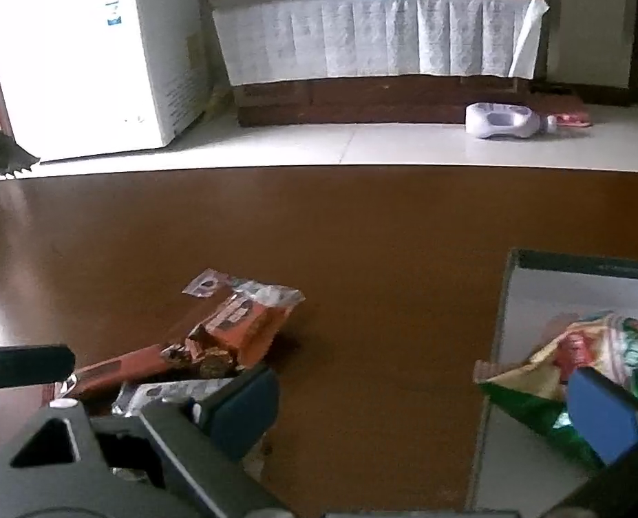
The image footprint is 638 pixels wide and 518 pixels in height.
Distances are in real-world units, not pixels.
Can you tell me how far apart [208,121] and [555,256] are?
2.157m

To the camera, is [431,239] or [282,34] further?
[282,34]

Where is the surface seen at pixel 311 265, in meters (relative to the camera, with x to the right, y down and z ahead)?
(-0.006, 0.005, 0.413)

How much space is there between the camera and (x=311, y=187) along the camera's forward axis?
0.523 m

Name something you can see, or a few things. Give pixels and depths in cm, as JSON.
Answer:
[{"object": "orange packets", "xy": [237, 328], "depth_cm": 33.0}, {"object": "white freezer", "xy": [92, 45], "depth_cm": 176.2}]

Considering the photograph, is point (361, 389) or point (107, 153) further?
point (107, 153)

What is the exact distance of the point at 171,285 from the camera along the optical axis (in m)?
0.416

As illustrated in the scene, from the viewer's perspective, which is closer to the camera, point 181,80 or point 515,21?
point 515,21

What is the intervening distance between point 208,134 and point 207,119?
22.6cm

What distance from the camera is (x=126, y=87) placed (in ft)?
6.061

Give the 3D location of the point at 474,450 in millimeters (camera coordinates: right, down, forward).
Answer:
(80, 103, 252)

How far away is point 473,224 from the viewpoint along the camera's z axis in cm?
43.1

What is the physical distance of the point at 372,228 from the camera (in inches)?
17.54

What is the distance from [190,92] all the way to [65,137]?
0.609 m

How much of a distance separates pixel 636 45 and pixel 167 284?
2.269m

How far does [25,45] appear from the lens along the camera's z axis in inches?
71.28

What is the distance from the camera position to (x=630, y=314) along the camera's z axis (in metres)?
0.296

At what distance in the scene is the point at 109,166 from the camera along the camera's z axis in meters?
2.001
